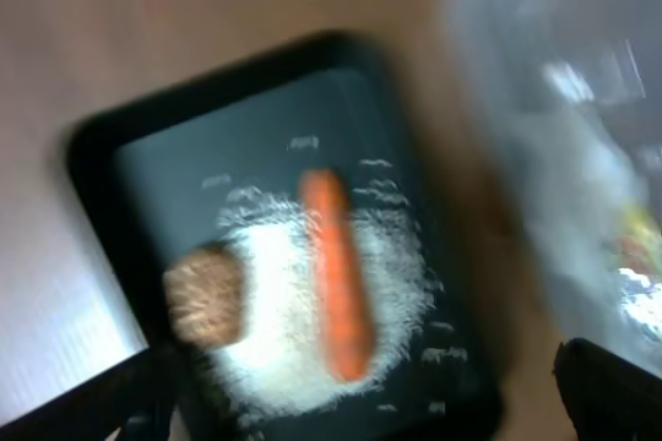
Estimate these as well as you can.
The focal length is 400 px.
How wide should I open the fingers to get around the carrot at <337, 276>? 3.0 cm
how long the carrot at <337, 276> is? 13.4 cm
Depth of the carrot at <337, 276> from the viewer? 24.5 cm
